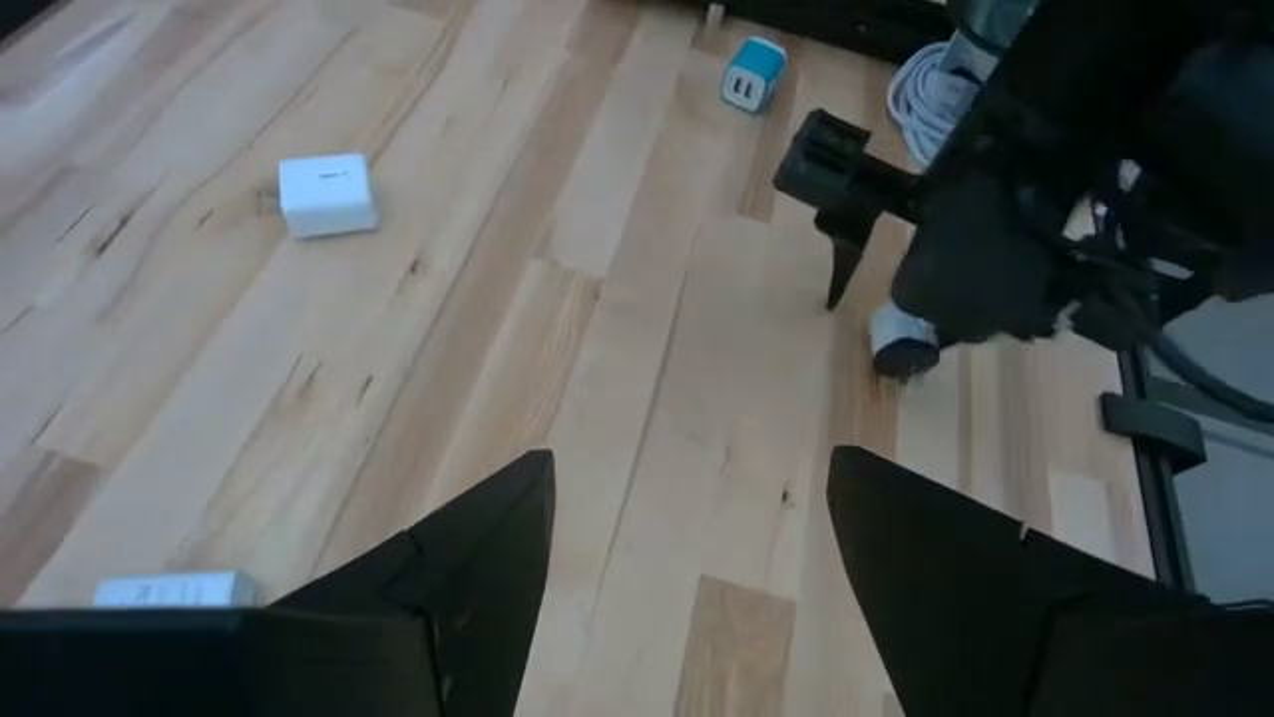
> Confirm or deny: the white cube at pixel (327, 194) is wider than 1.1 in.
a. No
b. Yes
b
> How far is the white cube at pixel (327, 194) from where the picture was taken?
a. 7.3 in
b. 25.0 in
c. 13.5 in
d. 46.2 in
c
